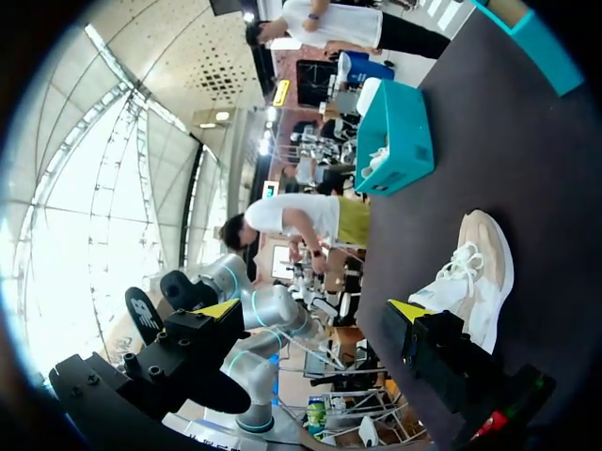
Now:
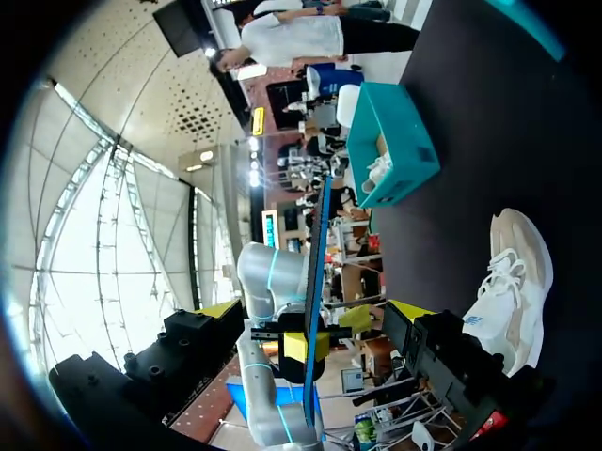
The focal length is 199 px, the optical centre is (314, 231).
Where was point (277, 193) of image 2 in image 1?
[283, 166]
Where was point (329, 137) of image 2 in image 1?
[347, 124]
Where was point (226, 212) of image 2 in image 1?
[229, 175]
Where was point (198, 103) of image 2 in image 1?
[226, 64]
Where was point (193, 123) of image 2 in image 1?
[216, 82]
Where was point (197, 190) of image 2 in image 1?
[205, 147]
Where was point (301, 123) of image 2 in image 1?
[322, 104]
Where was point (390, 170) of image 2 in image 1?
[387, 159]
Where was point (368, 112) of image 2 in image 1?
[381, 106]
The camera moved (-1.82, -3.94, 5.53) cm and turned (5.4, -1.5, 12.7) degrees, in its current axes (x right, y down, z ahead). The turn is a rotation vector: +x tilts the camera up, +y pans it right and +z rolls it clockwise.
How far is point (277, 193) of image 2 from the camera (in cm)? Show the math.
Same point in image 1: (283, 166)
Lens distortion: small
With the camera's turn undone = (283, 166) rotated by (-5.4, 1.5, -12.7) degrees = (278, 194)
Parallax in x = 278 − 277 = 1 px, too small to triangulate
Depth ≈ 666.7 cm
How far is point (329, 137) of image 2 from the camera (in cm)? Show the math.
Same point in image 1: (347, 124)
Lens distortion: too large to triangulate
Depth ≈ 360.8 cm
